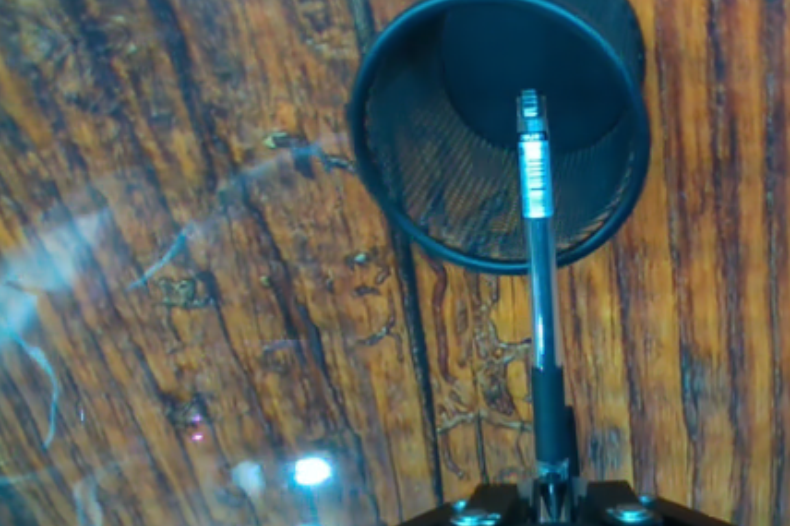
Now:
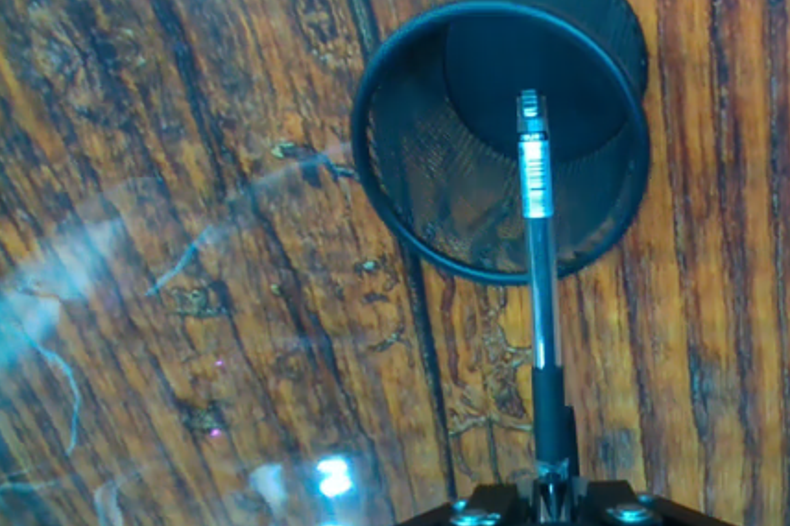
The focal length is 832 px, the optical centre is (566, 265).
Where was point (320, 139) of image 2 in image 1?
[313, 129]
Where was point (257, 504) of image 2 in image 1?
[239, 500]
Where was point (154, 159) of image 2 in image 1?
[144, 147]
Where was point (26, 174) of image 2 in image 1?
[12, 160]
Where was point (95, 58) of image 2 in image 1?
[85, 44]
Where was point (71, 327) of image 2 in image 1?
[54, 317]
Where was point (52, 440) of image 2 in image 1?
[30, 432]
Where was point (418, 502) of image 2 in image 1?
[403, 500]
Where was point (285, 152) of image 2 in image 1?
[277, 142]
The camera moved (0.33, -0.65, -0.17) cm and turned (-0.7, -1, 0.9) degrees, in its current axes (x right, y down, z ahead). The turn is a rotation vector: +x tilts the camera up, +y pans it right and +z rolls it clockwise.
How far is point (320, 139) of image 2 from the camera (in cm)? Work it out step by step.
Same point in image 1: (313, 129)
Lens distortion: small
Without the rotation = (313, 129) rotated by (0.7, 1, -0.9) degrees = (326, 123)
Shift in y = 123 - 139 = -16 px
Pixels from centre = 123 - 265 = -142 px
Depth = (focal length · move down - pixels from centre · move ahead) / shift = (832 · (-0.65) - (-142) · (-0.17)) / (-16) = (-540.8 - 24.14) / (-16) = -564.94 / (-16) = 35.3 cm
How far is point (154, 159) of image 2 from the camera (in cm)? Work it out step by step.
Same point in image 1: (144, 147)
Lens distortion: small
Without the rotation = (144, 147) rotated by (0.7, 1, -0.9) degrees = (160, 144)
Shift in y = 144 - 159 = -15 px
Pixels from centre = 144 - 265 = -121 px
Depth = (focal length · move down - pixels from centre · move ahead) / shift = (832 · (-0.65) - (-121) · (-0.17)) / (-15) = (-540.8 - 20.57) / (-15) = -561.37 / (-15) = 37.4 cm
